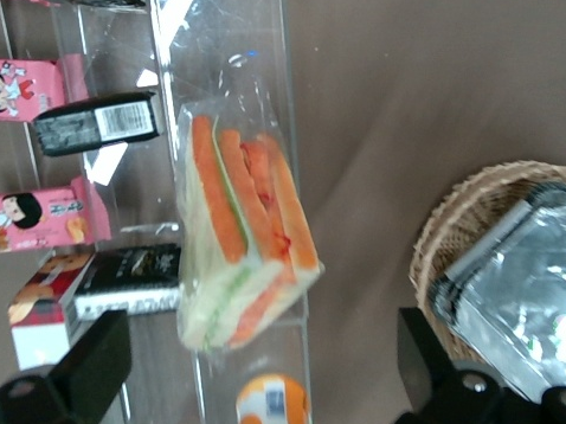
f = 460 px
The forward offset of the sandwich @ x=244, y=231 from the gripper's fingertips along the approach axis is 4 cm.
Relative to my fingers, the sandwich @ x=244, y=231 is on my left.
